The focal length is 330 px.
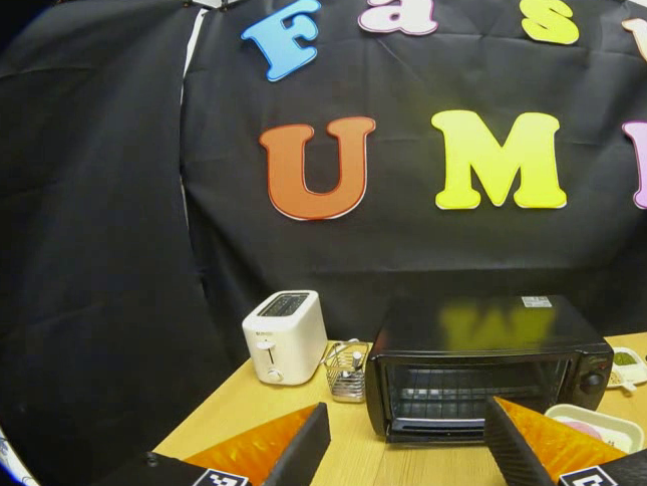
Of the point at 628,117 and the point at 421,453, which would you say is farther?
the point at 628,117

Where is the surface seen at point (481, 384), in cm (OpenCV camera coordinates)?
(24.2, 25.6, 41.7)

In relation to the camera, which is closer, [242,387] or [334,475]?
[334,475]

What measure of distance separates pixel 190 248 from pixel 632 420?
1.06 metres

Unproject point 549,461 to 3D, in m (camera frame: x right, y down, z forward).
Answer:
(0.066, 0.079, 0.059)

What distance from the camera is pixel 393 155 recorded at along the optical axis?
72.3cm

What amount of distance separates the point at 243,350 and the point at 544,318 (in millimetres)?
821

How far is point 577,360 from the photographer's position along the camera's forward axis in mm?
260

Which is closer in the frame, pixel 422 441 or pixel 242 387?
pixel 422 441

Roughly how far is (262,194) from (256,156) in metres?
0.12

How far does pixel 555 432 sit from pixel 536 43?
964 millimetres

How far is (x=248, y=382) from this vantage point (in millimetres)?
589

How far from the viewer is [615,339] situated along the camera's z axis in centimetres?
45.8

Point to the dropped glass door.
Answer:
(437,475)

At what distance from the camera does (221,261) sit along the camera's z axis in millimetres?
868

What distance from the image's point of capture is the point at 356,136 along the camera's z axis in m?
0.74

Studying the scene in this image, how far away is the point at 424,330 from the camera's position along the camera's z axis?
1.290 ft

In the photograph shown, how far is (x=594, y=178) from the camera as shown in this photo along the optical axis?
567 millimetres
